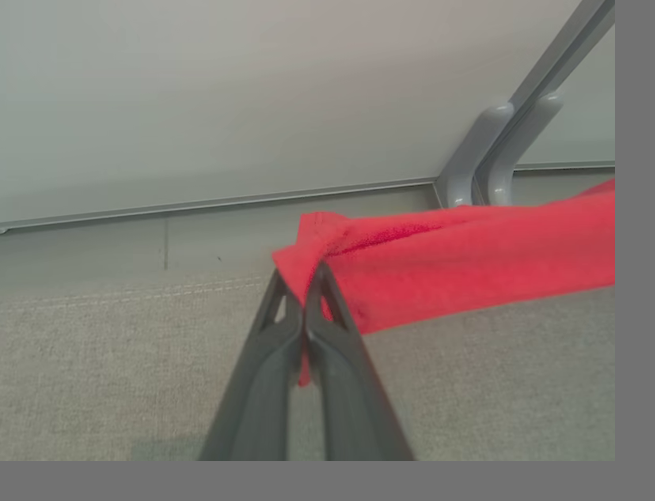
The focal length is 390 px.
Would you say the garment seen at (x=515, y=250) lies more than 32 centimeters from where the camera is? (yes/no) No
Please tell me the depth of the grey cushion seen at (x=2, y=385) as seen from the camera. 21 centimeters
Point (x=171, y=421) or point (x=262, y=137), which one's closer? Point (x=171, y=421)
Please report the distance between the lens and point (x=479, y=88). 41 centimeters
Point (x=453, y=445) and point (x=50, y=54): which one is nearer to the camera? Point (x=453, y=445)
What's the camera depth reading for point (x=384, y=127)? 46 centimeters
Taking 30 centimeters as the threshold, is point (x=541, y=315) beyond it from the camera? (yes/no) No
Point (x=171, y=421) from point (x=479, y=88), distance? 41 centimeters
